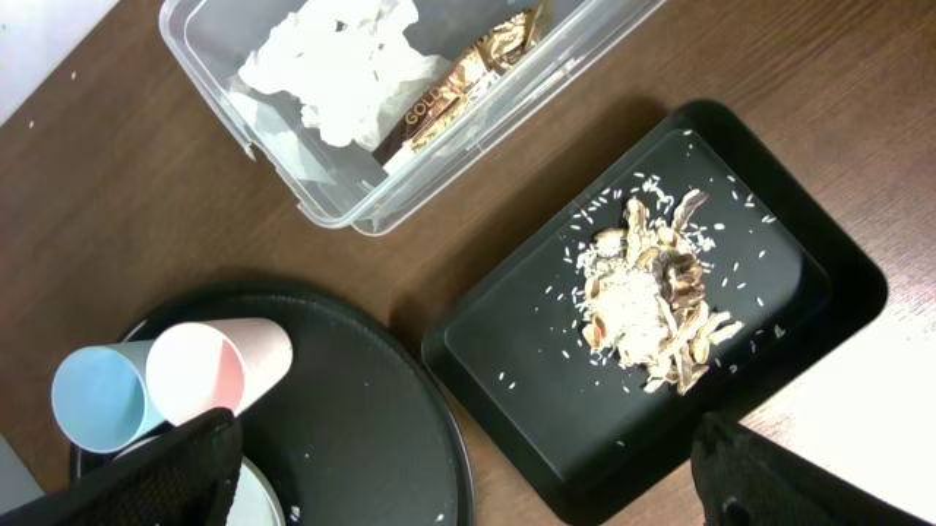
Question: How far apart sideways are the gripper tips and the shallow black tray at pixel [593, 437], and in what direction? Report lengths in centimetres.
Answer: 9.9 cm right, roughly.

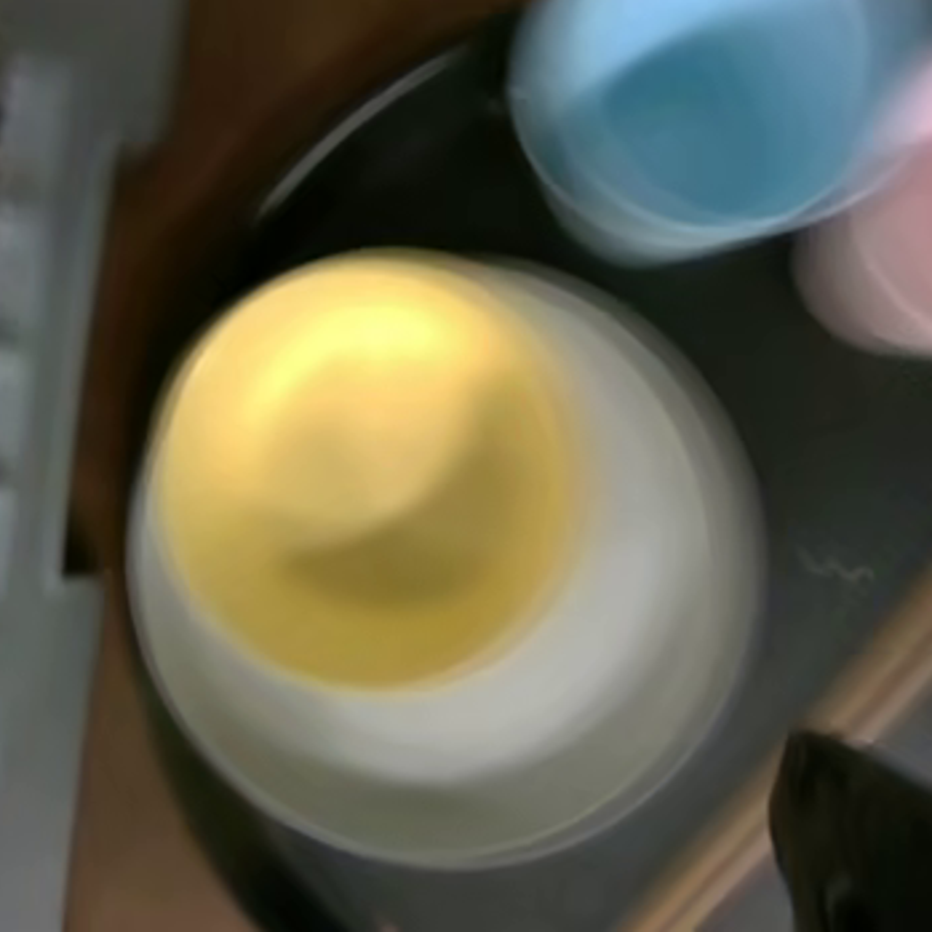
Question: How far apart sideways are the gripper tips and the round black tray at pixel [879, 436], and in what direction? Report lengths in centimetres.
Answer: 15.7 cm right, roughly.

